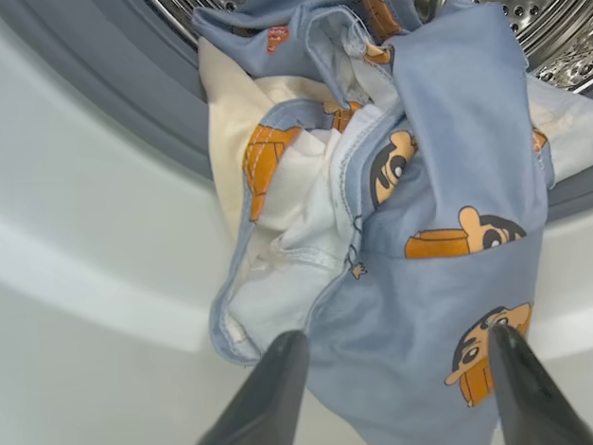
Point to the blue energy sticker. not in this picture
Give a pixel on the light-blue printed garment, and its distance along the optical axis in cm. (413, 242), 16.0 cm
